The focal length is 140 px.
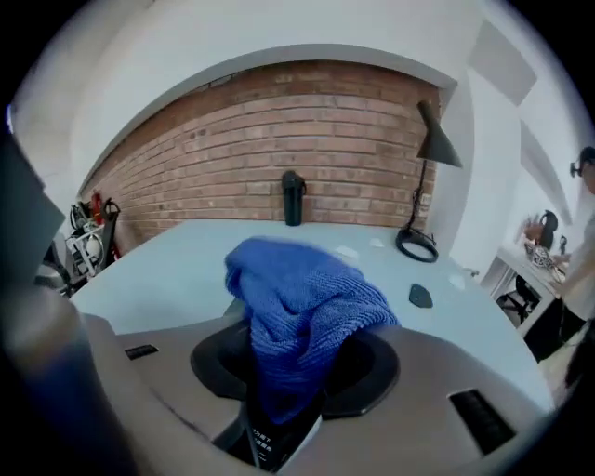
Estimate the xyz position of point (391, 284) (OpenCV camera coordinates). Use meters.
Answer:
(0.211, 0.105, 0.272)

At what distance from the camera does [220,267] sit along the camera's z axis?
33.7 cm

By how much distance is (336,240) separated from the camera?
462 millimetres

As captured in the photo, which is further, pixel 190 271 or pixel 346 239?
pixel 346 239

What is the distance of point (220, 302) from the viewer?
23.7 centimetres

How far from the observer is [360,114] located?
40.6cm

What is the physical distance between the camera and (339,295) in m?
0.076

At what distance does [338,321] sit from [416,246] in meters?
0.516

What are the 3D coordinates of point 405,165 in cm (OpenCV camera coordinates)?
(44.3, -29.7, 45.4)

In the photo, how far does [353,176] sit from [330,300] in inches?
21.99

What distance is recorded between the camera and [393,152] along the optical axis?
44.4 centimetres

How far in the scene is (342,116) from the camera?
1.384 ft

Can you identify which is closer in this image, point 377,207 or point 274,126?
point 274,126

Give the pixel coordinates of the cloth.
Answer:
[298,306]

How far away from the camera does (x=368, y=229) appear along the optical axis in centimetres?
54.7

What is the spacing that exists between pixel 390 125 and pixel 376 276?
566mm

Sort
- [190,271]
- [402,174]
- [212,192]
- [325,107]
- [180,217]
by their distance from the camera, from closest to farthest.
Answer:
1. [190,271]
2. [325,107]
3. [402,174]
4. [212,192]
5. [180,217]
